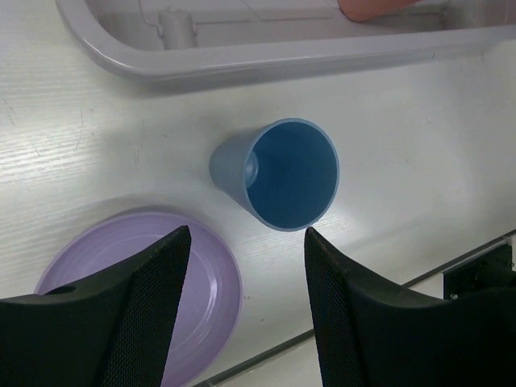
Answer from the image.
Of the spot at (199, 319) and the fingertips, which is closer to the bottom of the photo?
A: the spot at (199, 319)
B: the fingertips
A
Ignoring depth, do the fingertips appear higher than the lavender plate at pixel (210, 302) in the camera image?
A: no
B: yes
B
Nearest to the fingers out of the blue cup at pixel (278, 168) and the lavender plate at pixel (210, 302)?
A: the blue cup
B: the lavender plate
A
